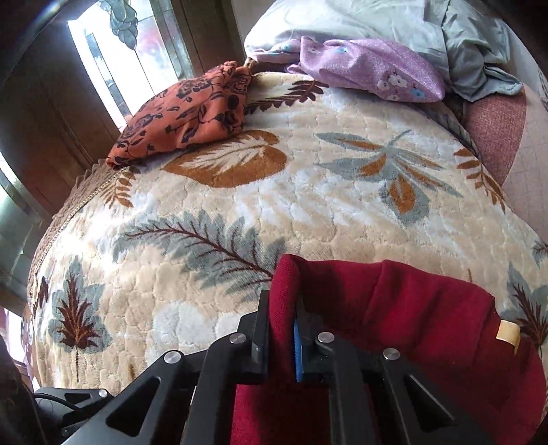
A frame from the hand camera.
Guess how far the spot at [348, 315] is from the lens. The spot at [348, 315] sits about 12.0 centimetres away.
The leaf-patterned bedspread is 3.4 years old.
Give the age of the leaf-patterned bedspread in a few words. 3.4 years old
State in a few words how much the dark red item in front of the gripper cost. Can't tell from the photo
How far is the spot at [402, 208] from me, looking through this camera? Its depth is about 17.2 centimetres.
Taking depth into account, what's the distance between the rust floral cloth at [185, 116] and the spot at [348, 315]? Roughly 29.8 centimetres in a straight line.
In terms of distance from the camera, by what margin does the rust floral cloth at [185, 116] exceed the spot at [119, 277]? Around 6.1 centimetres, I think.
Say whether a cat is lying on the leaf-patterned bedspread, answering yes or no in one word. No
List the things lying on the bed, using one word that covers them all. Fabrics
